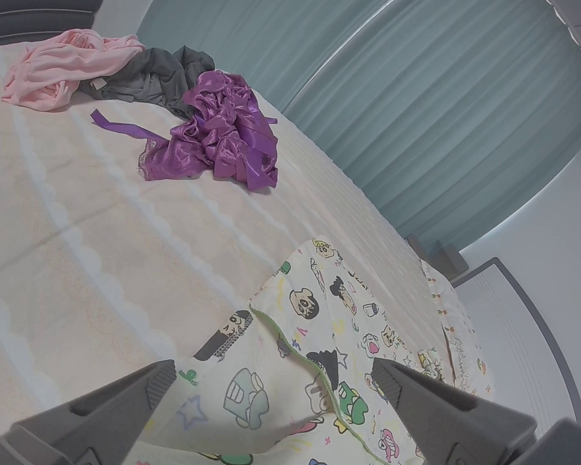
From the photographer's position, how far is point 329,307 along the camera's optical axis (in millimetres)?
258

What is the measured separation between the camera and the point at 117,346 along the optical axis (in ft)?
0.310

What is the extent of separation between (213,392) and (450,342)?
838 millimetres

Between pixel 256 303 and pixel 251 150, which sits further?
pixel 251 150

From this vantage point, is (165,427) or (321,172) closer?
(165,427)

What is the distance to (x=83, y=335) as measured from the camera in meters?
0.083

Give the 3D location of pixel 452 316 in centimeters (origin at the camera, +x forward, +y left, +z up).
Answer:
(69.8, -67.3, -32.0)

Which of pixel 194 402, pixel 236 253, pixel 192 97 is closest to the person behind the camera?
pixel 194 402

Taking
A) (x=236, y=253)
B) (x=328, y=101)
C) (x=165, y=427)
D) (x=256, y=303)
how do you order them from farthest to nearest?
(x=328, y=101)
(x=236, y=253)
(x=256, y=303)
(x=165, y=427)

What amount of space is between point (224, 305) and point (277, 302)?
0.165 feet

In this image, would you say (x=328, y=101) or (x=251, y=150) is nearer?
(x=251, y=150)

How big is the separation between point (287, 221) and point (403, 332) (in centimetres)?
34.5

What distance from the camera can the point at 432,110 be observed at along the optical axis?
1.104 m

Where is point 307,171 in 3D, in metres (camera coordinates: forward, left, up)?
(0.633, -0.054, 0.185)

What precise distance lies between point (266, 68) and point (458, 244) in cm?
189.9

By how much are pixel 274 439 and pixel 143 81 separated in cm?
51.5

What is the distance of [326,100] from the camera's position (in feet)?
4.093

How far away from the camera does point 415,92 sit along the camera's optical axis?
1086 mm

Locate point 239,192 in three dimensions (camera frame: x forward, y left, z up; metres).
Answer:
(0.307, 0.075, 0.061)

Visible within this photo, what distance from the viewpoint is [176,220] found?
19.7 cm

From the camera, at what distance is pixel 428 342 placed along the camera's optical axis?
19.08 inches

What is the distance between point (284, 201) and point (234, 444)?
35.2 cm

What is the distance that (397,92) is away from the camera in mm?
1121
